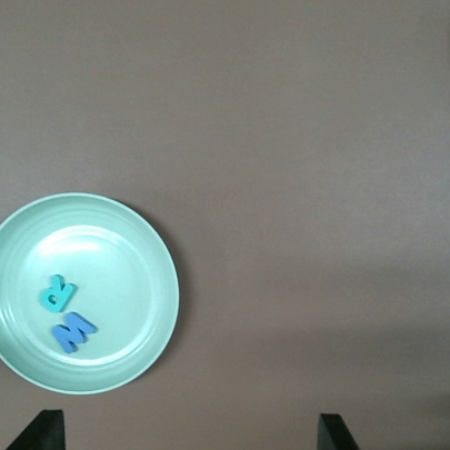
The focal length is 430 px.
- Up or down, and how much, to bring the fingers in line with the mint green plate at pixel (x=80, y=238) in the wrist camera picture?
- Shift 2.8 inches up to line up.
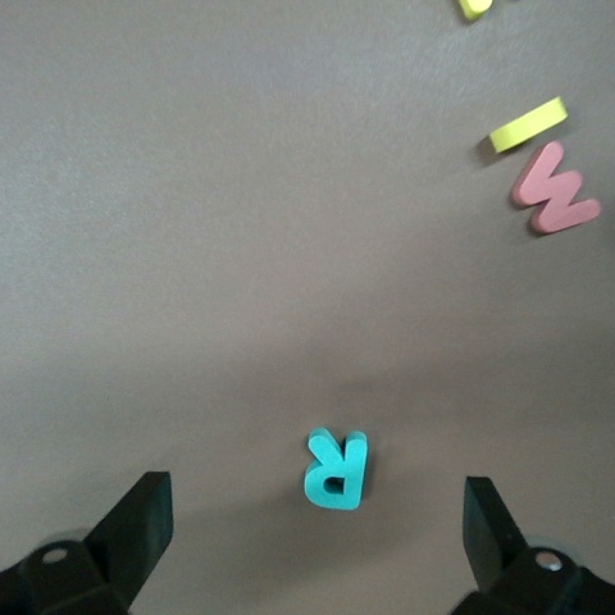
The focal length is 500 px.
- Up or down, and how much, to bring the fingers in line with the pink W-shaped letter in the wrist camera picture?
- Shift 4.3 inches up to line up.
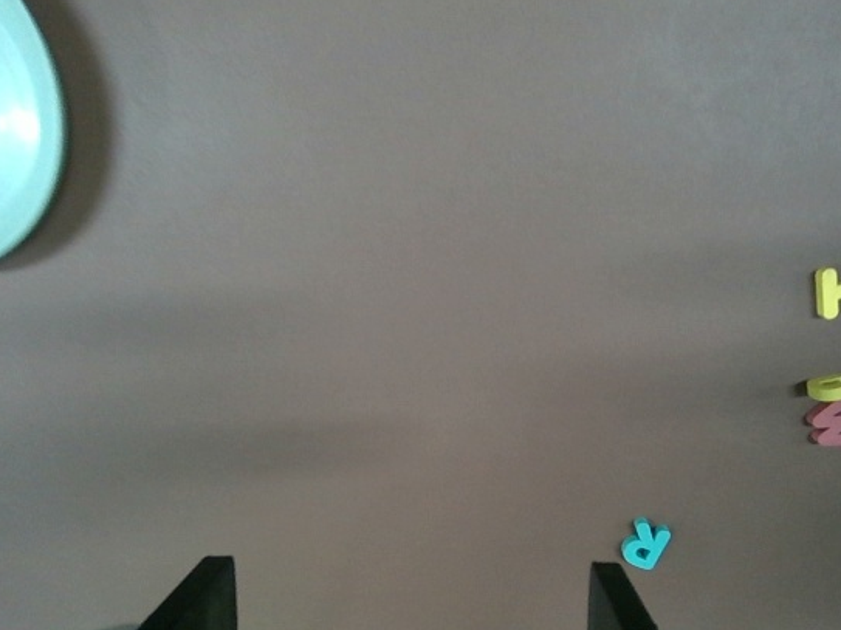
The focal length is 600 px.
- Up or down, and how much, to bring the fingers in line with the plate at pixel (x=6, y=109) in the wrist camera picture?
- Shift 7.6 inches up to line up.
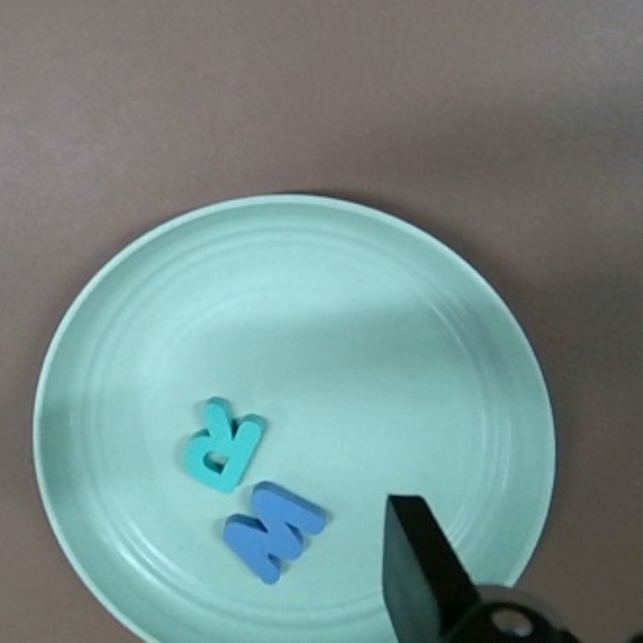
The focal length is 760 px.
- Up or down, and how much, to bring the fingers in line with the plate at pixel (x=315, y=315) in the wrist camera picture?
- Shift 0.9 inches up to line up.
